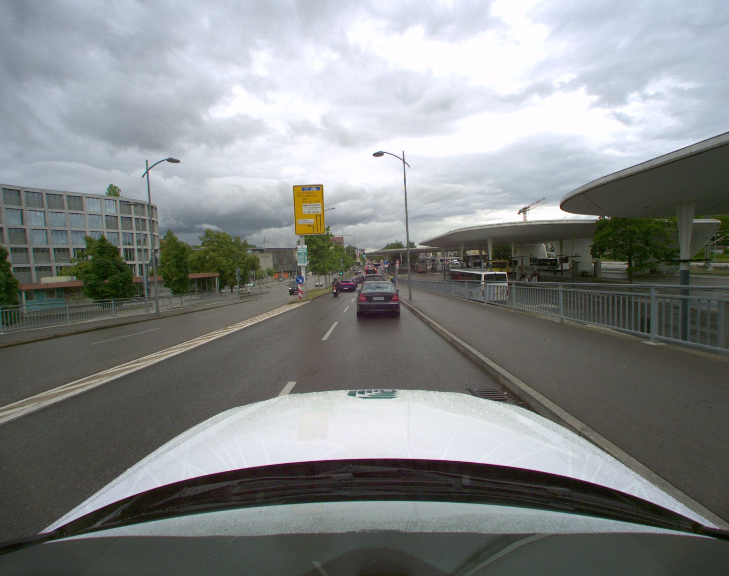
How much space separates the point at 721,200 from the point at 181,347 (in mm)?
27445

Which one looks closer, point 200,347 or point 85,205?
point 200,347

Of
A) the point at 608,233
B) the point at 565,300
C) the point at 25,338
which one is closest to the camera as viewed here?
the point at 565,300

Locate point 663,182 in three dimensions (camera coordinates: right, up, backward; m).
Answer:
(11.34, 3.97, -11.13)

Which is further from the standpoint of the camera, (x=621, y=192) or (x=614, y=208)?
(x=614, y=208)

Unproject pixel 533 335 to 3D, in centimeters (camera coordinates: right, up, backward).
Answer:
(356, -97, -635)

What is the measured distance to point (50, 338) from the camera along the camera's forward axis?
10688mm

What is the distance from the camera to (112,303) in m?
16.1

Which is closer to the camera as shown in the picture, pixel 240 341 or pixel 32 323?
pixel 240 341

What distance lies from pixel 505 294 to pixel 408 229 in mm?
7858

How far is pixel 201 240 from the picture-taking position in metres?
50.9

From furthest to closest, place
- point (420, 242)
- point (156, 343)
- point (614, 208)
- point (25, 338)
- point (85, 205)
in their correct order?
point (85, 205)
point (420, 242)
point (614, 208)
point (25, 338)
point (156, 343)

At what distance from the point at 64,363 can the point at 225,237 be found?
5011 centimetres

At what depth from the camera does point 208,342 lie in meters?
7.51

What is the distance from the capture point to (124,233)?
7017 cm

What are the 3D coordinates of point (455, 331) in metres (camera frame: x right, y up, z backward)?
(2.21, -1.02, -7.34)

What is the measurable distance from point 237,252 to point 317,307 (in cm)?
4451

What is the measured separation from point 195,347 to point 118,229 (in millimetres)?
82063

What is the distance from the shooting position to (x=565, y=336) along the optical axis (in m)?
5.97

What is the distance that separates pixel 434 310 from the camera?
11.5 meters

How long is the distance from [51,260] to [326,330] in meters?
80.1

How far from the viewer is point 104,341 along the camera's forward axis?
9216 mm

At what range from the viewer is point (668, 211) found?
59.0ft
